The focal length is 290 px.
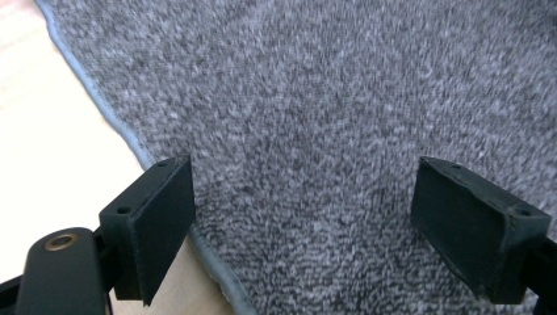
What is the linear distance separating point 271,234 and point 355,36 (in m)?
0.108

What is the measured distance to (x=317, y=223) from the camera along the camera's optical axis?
0.346ft

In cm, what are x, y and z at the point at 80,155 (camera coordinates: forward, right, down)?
(11.6, -8.1, -0.1)

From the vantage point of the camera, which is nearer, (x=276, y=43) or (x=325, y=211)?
(x=325, y=211)

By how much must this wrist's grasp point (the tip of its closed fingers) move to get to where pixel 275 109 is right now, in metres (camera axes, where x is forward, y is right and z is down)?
(0.013, -0.011, -0.029)

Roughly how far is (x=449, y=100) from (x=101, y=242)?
0.142 m

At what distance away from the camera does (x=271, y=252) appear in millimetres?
101

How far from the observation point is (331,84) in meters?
0.132

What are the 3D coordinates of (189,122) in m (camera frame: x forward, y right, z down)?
(0.123, -0.038, -0.015)

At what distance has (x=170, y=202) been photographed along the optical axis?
3.02 inches

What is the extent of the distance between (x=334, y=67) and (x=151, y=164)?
93mm

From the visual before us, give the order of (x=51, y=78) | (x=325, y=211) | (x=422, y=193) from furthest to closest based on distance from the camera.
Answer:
(x=51, y=78) > (x=325, y=211) > (x=422, y=193)

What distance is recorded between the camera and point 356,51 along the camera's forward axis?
14.1 centimetres

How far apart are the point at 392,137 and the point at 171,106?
0.097 m

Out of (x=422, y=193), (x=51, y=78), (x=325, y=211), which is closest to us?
(x=422, y=193)

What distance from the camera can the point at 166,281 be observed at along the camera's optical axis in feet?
0.319

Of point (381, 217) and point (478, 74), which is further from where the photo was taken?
point (478, 74)

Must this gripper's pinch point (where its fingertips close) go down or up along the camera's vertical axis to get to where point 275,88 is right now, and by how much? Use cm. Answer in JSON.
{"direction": "up", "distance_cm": 3.9}

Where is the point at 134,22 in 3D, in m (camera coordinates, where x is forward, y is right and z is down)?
(0.148, -0.076, -0.071)

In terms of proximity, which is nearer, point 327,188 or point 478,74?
point 327,188

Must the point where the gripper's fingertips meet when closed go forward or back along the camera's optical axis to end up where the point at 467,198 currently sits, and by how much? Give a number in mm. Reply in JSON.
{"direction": "back", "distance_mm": 42}

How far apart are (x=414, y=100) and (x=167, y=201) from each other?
0.112m

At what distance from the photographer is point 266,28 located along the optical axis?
147 millimetres

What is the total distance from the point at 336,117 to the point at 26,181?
128 millimetres

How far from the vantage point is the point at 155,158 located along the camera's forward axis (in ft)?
0.382

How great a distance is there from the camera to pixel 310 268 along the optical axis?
0.099m

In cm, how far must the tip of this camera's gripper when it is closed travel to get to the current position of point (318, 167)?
0.8
